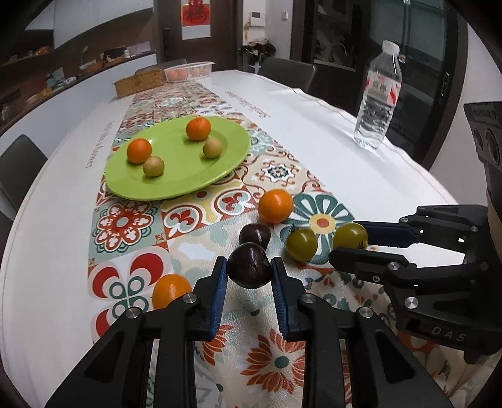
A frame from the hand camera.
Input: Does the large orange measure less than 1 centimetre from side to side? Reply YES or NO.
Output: NO.
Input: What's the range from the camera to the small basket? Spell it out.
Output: Sixty-eight centimetres.
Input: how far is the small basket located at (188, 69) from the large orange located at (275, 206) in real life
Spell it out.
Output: Eighty-nine centimetres.
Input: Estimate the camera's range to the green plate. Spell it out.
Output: Twenty-one centimetres.
